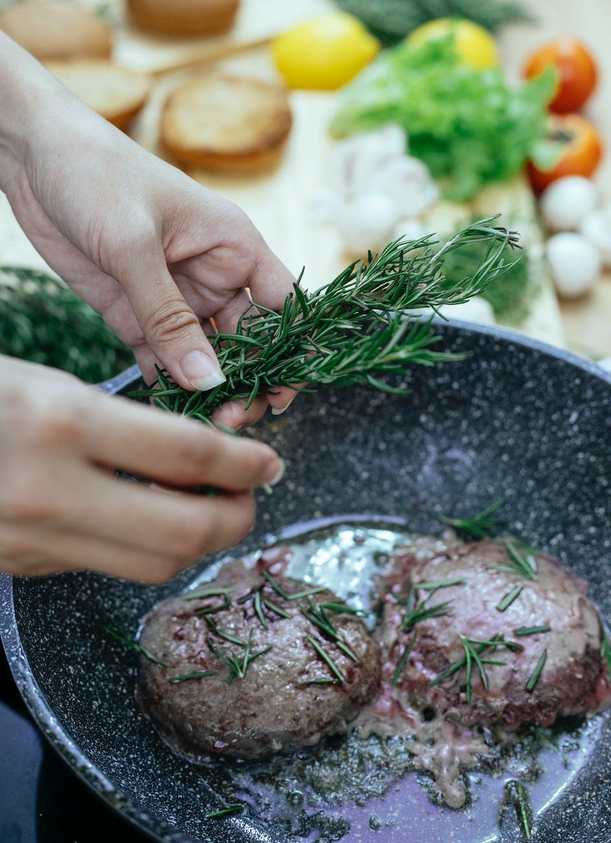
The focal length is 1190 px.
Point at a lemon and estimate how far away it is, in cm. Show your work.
Location: (323, 51)
Endpoints: (275, 63), (376, 38)
Size in the image = √((376 − 275)² + (63 − 38)²) = 104 px
Actual size ≈ 7.6 cm
Distance from the camera = focal length × actual size / size in the image = 1190 × 7.6 / 104 = 87.0 cm
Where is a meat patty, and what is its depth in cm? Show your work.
Location: (255, 666)
Endpoints: (139, 673), (379, 659)
Size in the image = √((379 − 139)² + (673 − 659)²) = 240 px
Actual size ≈ 11.2 cm
Distance from the camera = focal length × actual size / size in the image = 1190 × 11.2 / 240 = 55.5 cm
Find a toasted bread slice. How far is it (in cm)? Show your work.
Location: (226, 124)
Endpoints: (162, 122), (290, 124)
Size in the image = √((290 − 162)² + (124 − 122)²) = 128 px
Actual size ≈ 8.7 cm
Distance from the camera = focal length × actual size / size in the image = 1190 × 8.7 / 128 = 80.9 cm
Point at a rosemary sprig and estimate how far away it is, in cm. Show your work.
Location: (346, 327)
Endpoints: (157, 404), (514, 243)
Size in the image = √((514 − 157)² + (404 − 243)²) = 392 px
Actual size ≈ 17.5 cm
Distance from the camera = focal length × actual size / size in the image = 1190 × 17.5 / 392 = 53.1 cm
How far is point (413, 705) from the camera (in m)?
0.571
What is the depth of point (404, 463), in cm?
65.0
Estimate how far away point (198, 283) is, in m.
0.583
